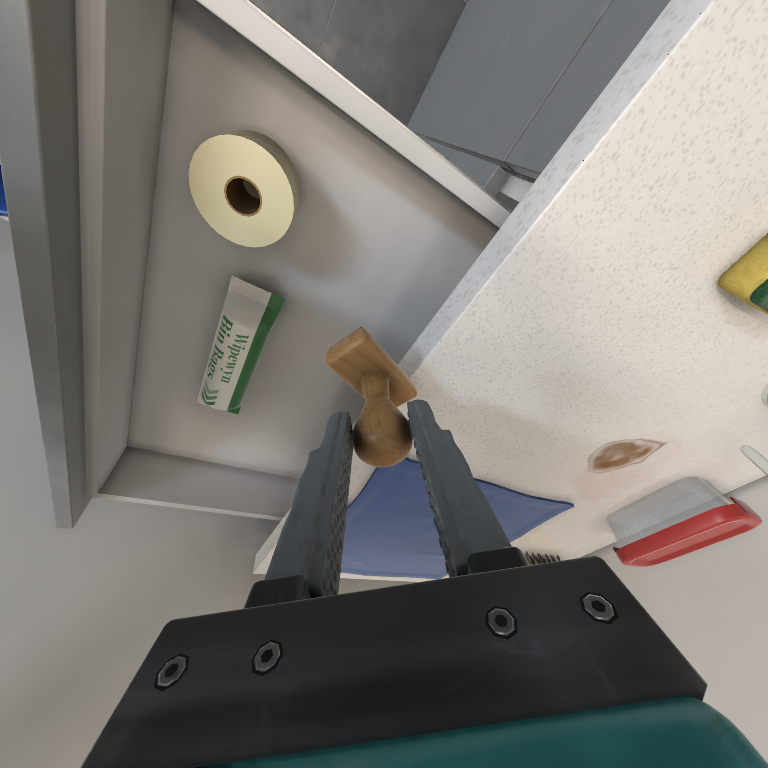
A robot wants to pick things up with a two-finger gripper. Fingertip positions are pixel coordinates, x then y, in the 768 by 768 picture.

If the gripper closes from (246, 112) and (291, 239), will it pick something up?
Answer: Yes

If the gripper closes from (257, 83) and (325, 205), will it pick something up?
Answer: No

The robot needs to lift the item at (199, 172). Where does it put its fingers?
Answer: [[200, 129], [292, 236]]

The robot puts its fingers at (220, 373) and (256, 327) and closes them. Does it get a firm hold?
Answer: No

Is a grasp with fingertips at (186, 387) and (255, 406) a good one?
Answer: No

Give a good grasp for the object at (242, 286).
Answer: [[206, 334], [270, 356]]

